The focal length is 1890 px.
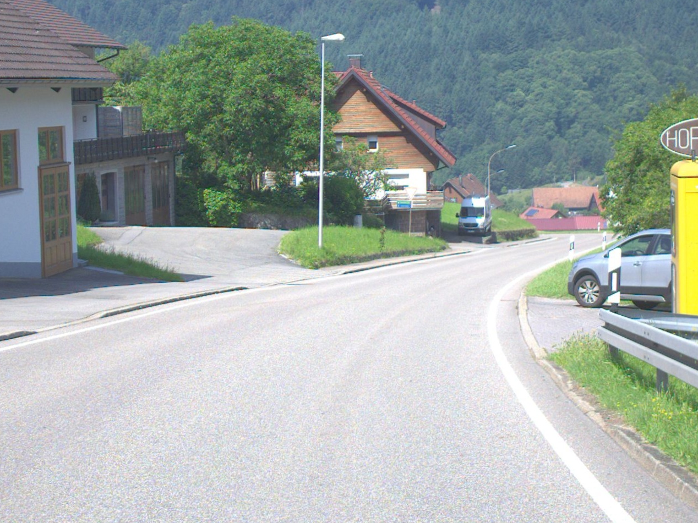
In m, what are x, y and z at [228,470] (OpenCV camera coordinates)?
(-0.78, 1.36, 12.28)

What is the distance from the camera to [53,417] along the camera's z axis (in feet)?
50.8

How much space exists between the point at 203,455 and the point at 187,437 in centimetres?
113

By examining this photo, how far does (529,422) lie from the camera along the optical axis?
15665mm

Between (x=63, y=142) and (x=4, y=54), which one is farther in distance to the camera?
(x=63, y=142)

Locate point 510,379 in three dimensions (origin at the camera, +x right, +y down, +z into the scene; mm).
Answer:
(1720, 1244, 20105)

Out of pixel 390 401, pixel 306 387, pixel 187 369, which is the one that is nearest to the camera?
pixel 390 401

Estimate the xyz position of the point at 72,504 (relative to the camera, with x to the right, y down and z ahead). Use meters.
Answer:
(-1.57, 1.37, 10.66)

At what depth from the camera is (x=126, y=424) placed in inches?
594

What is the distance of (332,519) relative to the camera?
10.2 metres

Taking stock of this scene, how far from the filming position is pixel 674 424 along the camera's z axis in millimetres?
13341

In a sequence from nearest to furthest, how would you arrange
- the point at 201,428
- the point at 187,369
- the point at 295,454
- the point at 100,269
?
the point at 295,454 < the point at 201,428 < the point at 187,369 < the point at 100,269

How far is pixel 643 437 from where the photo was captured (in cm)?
1395

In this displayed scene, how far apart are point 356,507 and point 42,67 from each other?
115 feet

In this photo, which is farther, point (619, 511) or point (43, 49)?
point (43, 49)

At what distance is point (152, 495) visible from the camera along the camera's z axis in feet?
36.3

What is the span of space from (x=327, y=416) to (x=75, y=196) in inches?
1368

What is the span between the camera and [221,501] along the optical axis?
10818 mm

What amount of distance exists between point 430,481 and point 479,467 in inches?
30.2

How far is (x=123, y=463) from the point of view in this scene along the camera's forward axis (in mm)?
12455

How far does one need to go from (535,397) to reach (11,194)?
28.2 meters

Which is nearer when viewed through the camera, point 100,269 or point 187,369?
point 187,369

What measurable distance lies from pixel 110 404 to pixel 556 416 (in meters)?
3.92
